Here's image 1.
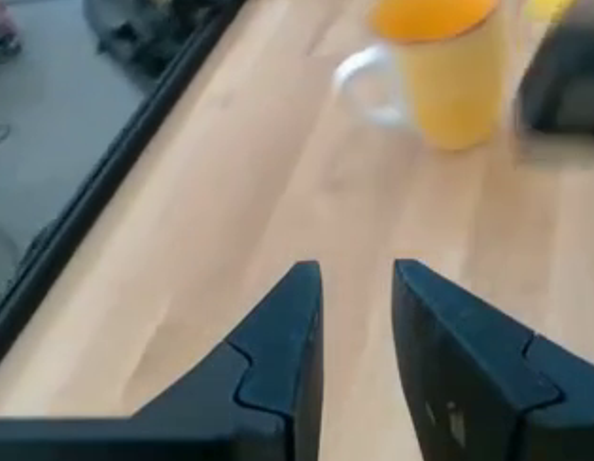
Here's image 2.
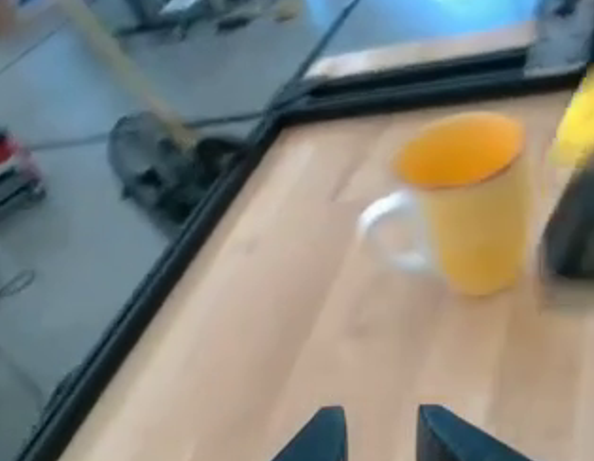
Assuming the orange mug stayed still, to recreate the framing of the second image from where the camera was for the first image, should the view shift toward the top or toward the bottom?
toward the top

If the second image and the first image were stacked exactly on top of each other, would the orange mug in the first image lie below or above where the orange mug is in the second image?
above

